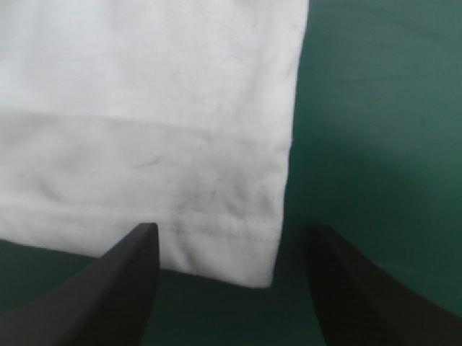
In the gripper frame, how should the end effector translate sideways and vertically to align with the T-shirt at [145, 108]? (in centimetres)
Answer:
3.0 centimeters left and 4.6 centimeters up
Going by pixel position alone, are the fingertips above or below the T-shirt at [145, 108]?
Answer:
Below
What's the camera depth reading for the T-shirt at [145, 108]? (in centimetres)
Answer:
About 12.0 centimeters
